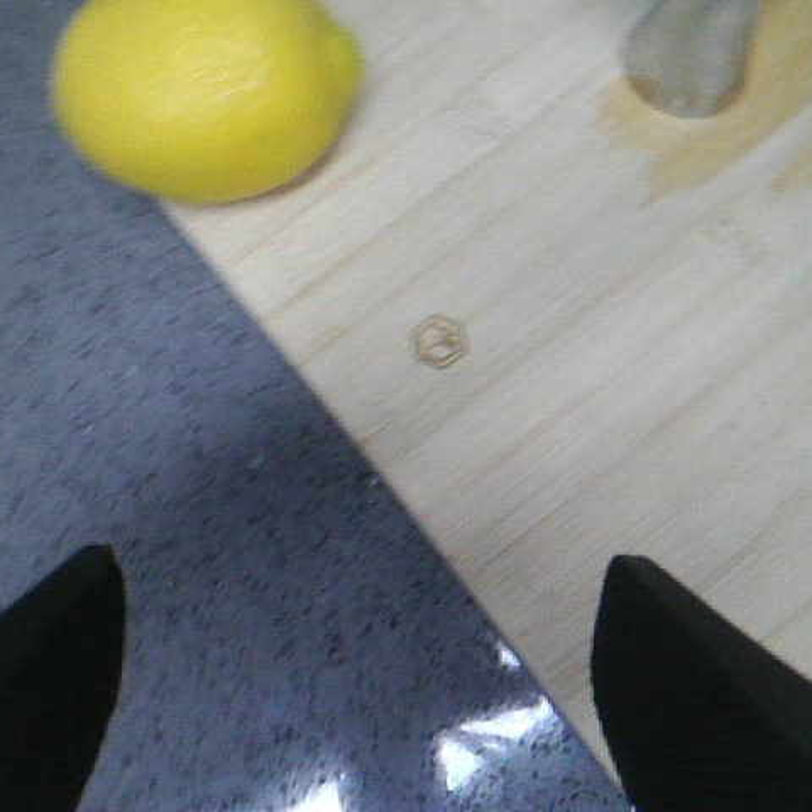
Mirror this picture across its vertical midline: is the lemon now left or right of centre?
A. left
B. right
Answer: B
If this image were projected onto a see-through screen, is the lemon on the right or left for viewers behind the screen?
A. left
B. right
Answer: B
